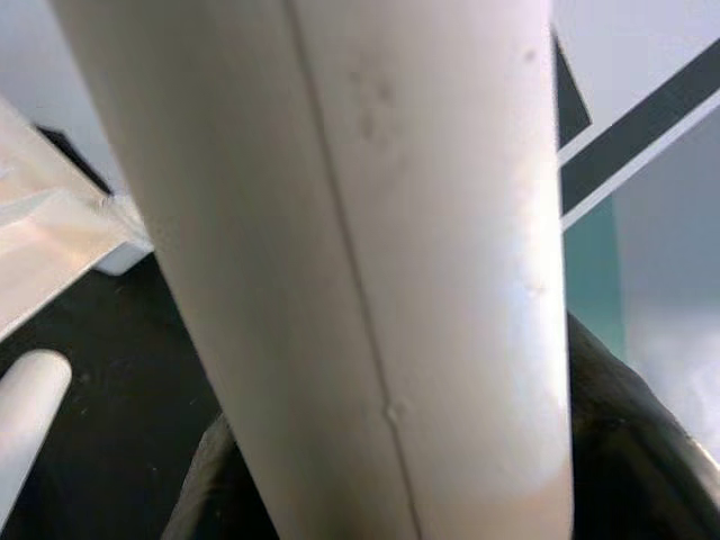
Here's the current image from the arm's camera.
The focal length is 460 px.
The depth of the surface at x=586, y=392 is 6 centimeters.
Looking through the camera, the surface at x=291, y=71 is about 4 centimeters away.
Relative to the camera, the surface at x=153, y=145 sits at a depth of 5 centimeters.
The surface at x=316, y=298 sits 5 centimeters from the camera.
The range from the camera to the surface at x=194, y=45 is 4 centimeters.
The surface at x=291, y=71 and the surface at x=586, y=392 are 5 centimeters apart.
Looking through the camera, the surface at x=241, y=442 is about 6 centimeters away.
The surface at x=160, y=18 lies at roughly 4 centimeters from the camera.
